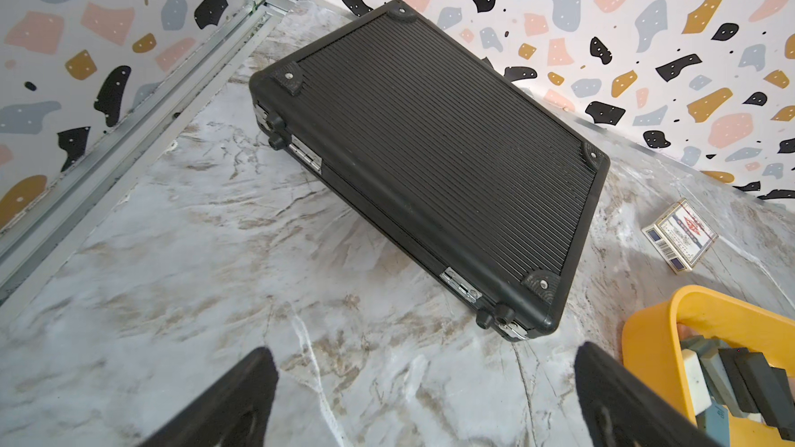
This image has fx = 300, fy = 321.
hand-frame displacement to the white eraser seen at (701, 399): 23.3 cm to the right; 17.5 cm down; 9.0 cm forward.
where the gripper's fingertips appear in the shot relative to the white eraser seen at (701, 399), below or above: Above.
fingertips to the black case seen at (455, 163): 17.7 cm.
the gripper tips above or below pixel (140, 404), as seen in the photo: Above.
